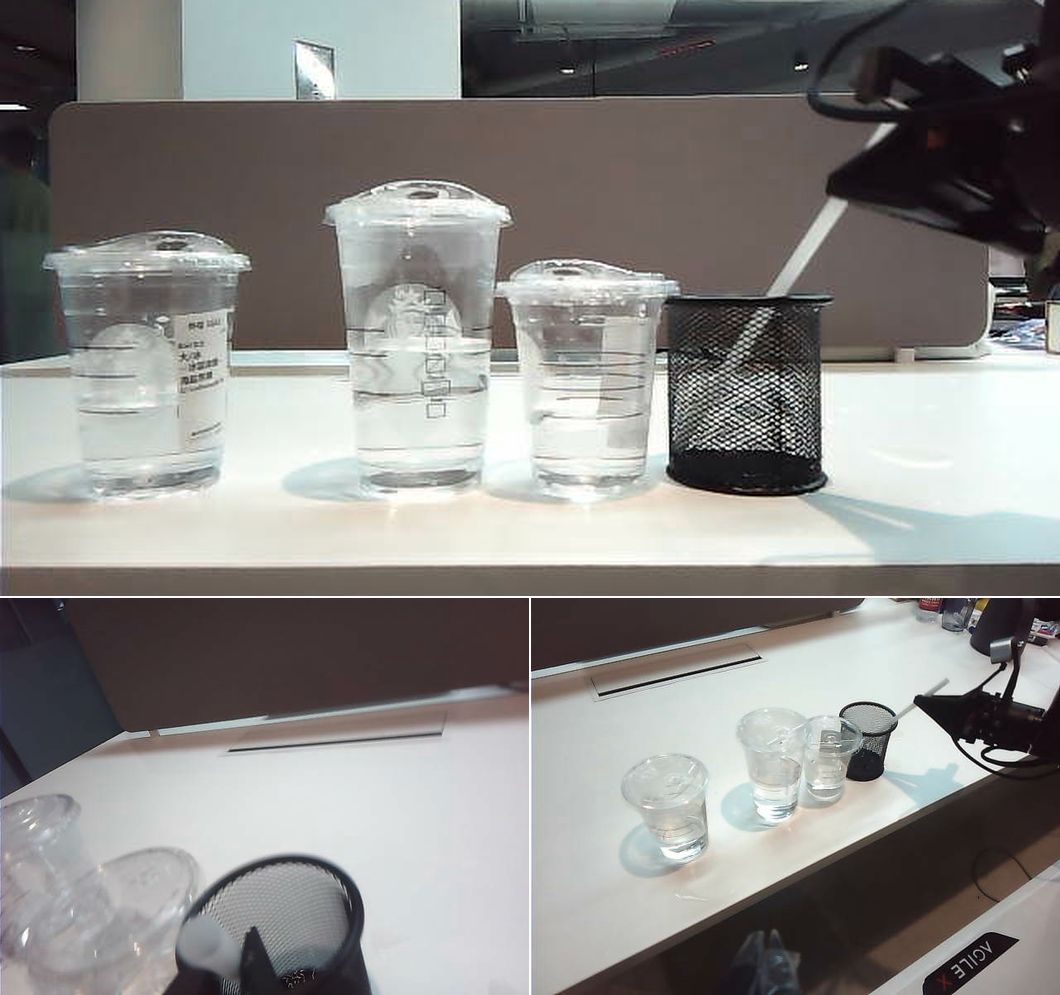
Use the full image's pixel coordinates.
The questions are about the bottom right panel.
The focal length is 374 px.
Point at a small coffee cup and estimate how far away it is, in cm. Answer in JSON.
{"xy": [827, 759], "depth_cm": 51.7}
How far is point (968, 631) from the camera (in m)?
1.094
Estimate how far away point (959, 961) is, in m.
0.412
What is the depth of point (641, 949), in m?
0.423
